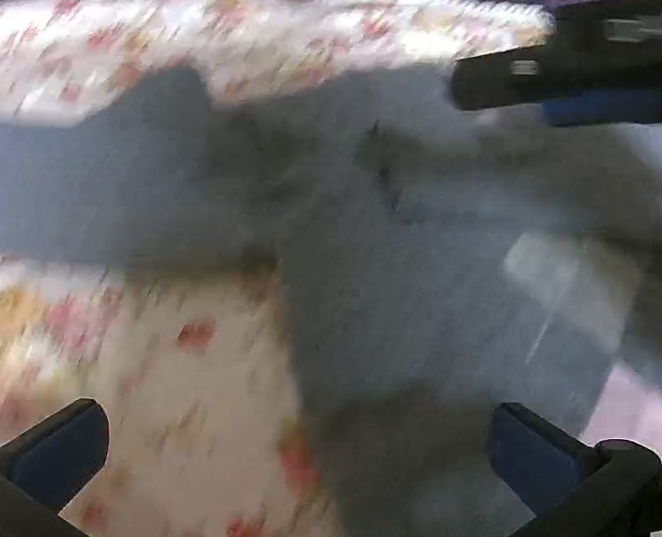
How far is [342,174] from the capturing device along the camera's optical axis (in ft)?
0.872

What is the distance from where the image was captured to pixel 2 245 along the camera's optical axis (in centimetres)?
21.9

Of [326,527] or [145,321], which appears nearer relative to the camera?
[326,527]

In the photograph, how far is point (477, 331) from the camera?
0.206 meters

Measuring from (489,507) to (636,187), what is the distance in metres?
0.207

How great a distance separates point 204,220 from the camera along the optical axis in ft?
0.782

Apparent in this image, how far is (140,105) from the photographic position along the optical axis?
0.271 m

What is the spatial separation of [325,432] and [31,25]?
0.391m

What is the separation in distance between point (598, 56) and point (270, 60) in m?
0.274

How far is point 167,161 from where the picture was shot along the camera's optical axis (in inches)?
10.10

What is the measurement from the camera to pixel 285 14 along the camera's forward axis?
42.6cm

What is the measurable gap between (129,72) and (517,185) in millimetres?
239

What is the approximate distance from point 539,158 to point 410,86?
89 millimetres

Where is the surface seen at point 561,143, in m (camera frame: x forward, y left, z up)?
(0.313, -0.127, 0.068)

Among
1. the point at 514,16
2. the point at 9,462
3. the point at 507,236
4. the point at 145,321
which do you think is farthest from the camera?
the point at 514,16

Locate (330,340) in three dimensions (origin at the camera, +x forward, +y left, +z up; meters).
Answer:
(0.198, 0.000, -0.024)

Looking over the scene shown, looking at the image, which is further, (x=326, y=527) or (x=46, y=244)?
(x=46, y=244)

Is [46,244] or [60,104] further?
[60,104]

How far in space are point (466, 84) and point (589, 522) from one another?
0.117 meters

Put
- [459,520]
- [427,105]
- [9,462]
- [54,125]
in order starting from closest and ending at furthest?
[9,462] < [459,520] < [54,125] < [427,105]

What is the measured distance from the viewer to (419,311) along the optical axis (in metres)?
0.211

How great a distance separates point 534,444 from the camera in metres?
0.109

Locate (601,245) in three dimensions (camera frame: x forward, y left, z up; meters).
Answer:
(0.248, -0.119, 0.010)
